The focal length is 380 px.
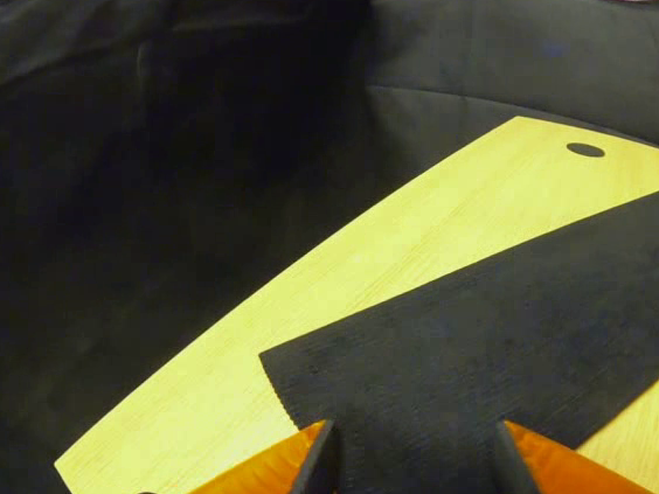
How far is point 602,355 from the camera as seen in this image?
0.416ft

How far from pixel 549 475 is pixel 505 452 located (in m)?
0.021

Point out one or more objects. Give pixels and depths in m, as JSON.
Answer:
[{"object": "wooden table", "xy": [422, 237], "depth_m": 0.230}]

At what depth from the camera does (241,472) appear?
9.0cm

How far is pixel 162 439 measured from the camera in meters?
0.134

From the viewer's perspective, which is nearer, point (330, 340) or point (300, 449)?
point (300, 449)

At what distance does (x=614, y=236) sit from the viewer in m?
0.201

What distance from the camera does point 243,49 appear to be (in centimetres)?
46.6

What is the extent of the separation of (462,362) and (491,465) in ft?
0.179

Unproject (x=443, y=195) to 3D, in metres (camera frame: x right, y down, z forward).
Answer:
(0.088, -0.047, 0.277)

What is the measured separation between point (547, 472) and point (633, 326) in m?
0.116

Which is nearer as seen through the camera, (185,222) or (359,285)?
(359,285)

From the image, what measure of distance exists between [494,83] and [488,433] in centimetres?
76.4

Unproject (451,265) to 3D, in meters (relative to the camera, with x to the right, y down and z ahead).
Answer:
(0.069, 0.012, 0.202)

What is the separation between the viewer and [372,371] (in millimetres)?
150

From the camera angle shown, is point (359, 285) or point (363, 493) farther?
point (359, 285)

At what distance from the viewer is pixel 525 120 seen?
0.483m

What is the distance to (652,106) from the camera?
435mm
